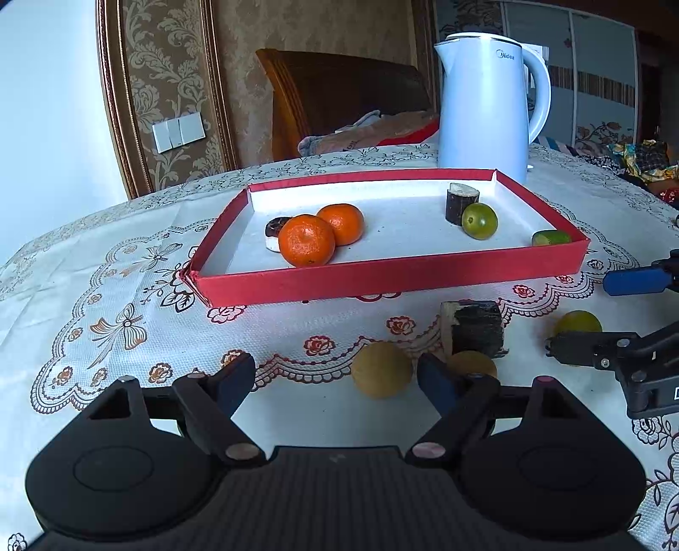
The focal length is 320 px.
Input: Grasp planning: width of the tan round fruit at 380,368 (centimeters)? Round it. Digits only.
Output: 3
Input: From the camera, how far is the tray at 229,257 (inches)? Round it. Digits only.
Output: 11
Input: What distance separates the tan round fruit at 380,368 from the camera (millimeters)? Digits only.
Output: 148
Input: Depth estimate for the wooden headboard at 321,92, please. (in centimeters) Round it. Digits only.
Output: 122
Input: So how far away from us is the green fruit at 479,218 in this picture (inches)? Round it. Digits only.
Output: 10
